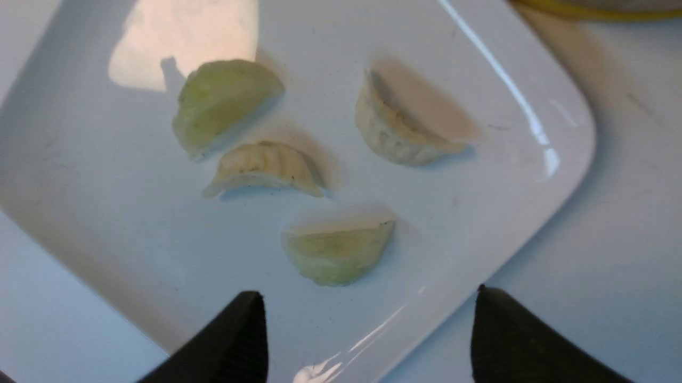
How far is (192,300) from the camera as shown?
0.25m

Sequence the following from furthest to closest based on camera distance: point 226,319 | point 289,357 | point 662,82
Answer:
point 289,357, point 662,82, point 226,319

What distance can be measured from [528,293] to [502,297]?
0.15m

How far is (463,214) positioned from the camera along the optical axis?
0.755 ft

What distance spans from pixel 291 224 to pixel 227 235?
0.03m

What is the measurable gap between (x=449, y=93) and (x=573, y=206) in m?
0.08

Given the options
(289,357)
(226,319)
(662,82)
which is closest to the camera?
(226,319)

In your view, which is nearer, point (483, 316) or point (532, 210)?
point (483, 316)

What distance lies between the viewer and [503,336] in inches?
3.77

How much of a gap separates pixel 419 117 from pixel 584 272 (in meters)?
0.11

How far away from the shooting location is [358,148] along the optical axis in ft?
0.74

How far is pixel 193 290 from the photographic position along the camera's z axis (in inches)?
9.86

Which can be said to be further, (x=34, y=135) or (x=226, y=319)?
(x=34, y=135)

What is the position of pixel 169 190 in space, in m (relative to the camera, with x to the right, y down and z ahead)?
(-0.090, -0.005, 0.239)

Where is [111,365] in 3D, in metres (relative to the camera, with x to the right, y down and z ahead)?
(-0.132, 0.091, 0.267)

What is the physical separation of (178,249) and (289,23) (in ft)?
0.41

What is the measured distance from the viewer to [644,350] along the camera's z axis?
24.5cm

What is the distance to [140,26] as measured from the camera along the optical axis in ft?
0.72

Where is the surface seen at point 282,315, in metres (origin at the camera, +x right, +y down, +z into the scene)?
(-0.036, 0.059, 0.250)

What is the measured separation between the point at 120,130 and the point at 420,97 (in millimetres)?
144

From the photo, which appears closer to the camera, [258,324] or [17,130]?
[258,324]

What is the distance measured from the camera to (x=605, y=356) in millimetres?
247

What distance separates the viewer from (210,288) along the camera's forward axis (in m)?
0.25
